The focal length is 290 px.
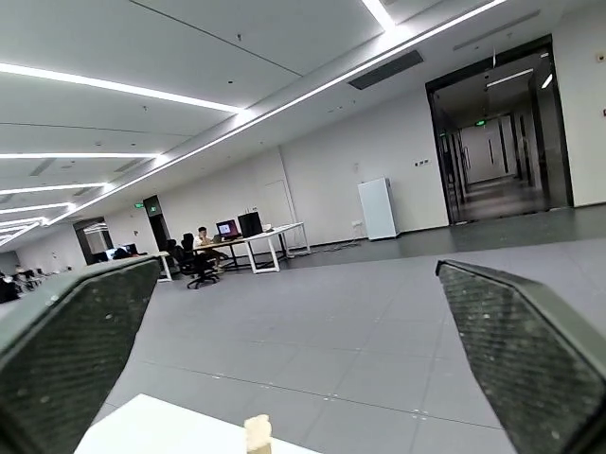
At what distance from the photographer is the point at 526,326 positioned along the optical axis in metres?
0.060

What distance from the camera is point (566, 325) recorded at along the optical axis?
2.12 inches

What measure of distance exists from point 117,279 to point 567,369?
0.321 ft

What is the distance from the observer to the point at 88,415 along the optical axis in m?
0.063

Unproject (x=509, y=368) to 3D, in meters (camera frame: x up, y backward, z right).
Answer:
(-0.028, -0.065, 0.047)

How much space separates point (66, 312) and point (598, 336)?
0.102 metres

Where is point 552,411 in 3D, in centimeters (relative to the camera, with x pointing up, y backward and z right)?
(-3.1, -5.3, 4.7)

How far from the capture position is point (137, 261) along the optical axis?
8.4cm

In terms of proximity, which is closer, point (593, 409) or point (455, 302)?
point (593, 409)

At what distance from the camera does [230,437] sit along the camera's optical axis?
52.7 cm

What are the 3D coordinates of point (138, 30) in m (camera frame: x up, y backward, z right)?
(1.563, -2.092, -1.187)

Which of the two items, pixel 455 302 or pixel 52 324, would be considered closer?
pixel 52 324

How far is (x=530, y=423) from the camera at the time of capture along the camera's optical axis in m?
0.058

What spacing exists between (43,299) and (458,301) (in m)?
0.103

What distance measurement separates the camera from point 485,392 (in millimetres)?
76

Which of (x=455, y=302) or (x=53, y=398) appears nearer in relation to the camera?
(x=53, y=398)

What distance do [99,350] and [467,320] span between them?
95 millimetres

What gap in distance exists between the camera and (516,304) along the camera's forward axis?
0.063m

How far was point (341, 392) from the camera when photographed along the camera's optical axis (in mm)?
1490
